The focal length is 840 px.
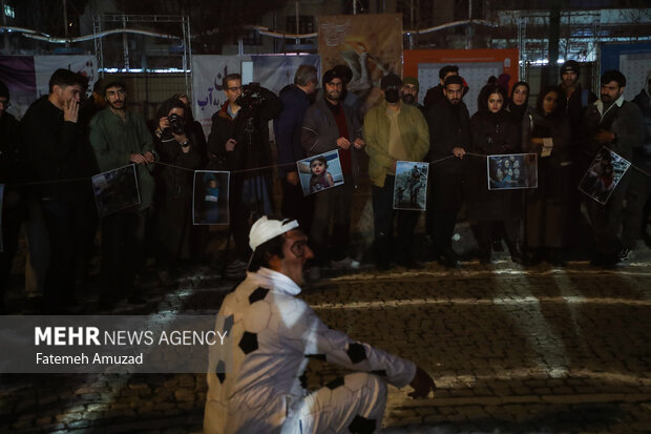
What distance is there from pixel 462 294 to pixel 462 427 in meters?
3.37

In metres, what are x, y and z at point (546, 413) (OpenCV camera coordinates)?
(1.44, 1.28, 5.48)

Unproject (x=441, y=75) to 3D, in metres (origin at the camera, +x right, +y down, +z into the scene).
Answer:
(1.67, -2.03, 12.03)

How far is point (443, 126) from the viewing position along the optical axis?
983cm

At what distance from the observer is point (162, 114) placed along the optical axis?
9.48 m

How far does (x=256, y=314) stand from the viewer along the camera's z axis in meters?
3.99

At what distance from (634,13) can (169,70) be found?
15.6 metres

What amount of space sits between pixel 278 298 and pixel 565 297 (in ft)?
16.7

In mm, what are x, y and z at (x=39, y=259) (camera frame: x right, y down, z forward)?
(-2760, 405, 8086)

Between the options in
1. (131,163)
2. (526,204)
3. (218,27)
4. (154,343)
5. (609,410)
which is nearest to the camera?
(609,410)

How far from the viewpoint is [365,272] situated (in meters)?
9.73

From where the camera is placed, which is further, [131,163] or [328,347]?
[131,163]

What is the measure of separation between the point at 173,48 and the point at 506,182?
115ft

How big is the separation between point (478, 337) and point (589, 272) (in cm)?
299

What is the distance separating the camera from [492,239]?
35.7ft

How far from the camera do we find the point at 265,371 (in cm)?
397

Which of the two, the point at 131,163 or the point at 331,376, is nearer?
the point at 331,376

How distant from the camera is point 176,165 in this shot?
9.54 metres

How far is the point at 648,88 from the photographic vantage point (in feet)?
32.5

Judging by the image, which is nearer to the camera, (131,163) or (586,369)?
(586,369)

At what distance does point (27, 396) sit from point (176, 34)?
115 feet

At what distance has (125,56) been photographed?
20.8 metres

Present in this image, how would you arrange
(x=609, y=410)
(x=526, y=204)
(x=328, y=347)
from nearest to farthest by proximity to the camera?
(x=328, y=347) < (x=609, y=410) < (x=526, y=204)
